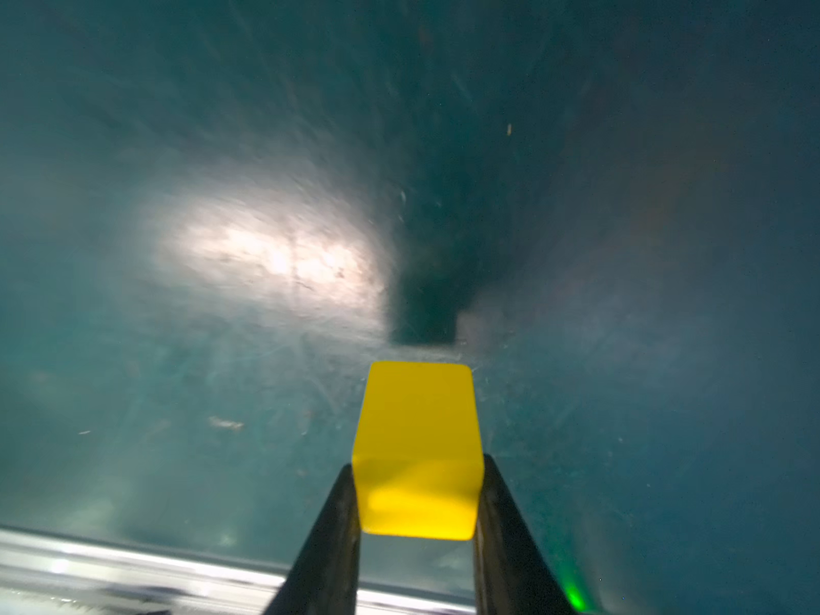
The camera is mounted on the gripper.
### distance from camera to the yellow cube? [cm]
7.9 centimeters.

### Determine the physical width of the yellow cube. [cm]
2.9 centimeters.

